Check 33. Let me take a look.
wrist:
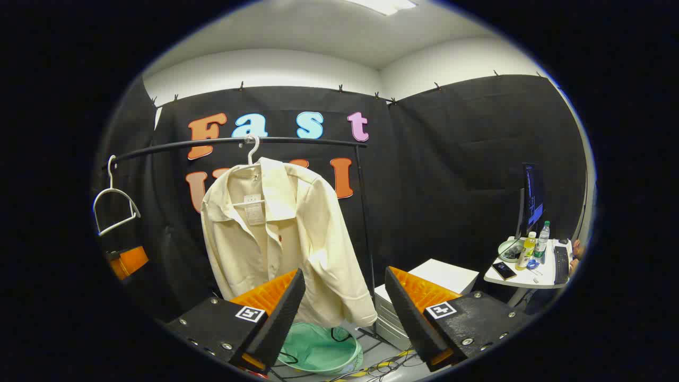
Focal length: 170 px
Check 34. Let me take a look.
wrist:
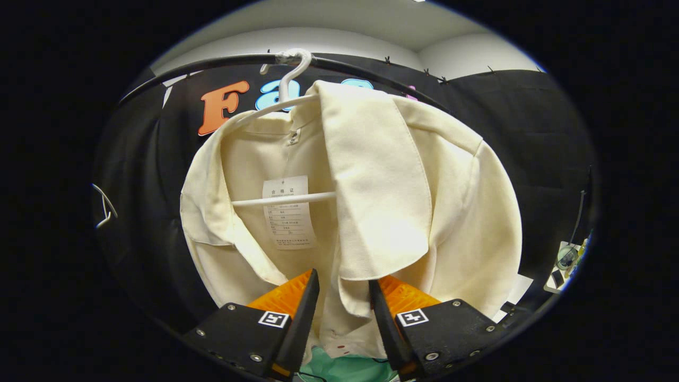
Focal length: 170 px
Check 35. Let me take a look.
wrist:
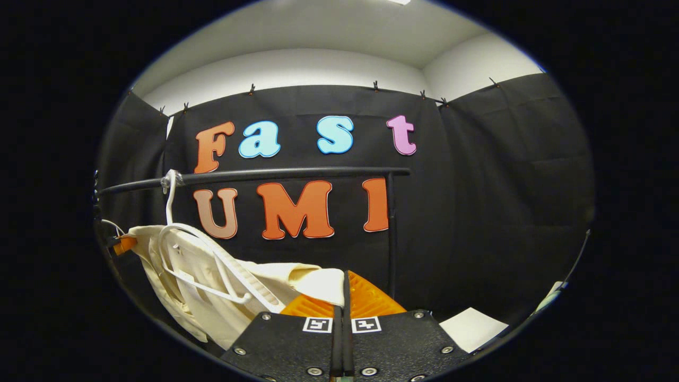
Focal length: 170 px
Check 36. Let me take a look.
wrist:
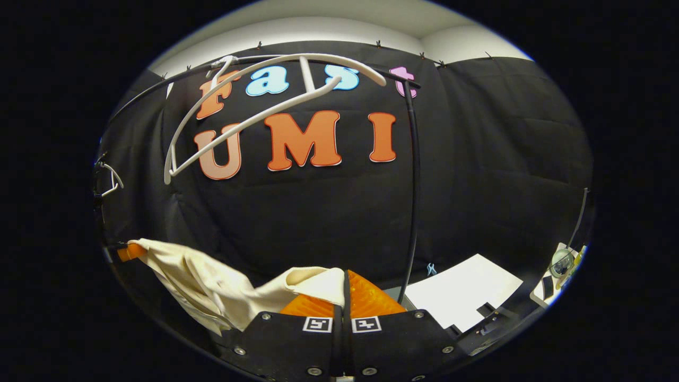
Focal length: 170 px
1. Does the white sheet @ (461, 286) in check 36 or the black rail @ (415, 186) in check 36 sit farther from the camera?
The white sheet is the farther one.
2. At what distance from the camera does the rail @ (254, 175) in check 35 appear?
The rail @ (254, 175) in check 35 sits about 9.2 inches away.
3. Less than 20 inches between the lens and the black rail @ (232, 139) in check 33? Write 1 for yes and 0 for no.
1
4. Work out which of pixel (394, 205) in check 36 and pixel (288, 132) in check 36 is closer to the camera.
pixel (288, 132) in check 36
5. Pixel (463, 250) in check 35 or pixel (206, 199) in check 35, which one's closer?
Pixel (206, 199) in check 35 is closer.
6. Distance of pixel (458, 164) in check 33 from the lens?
It's 39.2 inches away.
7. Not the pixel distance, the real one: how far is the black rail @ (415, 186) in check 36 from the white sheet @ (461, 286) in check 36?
Around 21.6 inches, point to point.
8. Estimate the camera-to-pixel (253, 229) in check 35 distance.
Roughly 30.4 inches.
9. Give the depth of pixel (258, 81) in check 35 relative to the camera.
The camera is 33.2 inches from pixel (258, 81) in check 35.
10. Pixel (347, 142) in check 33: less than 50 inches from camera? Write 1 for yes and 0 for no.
1
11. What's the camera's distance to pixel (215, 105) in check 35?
About 29.4 inches from the camera.
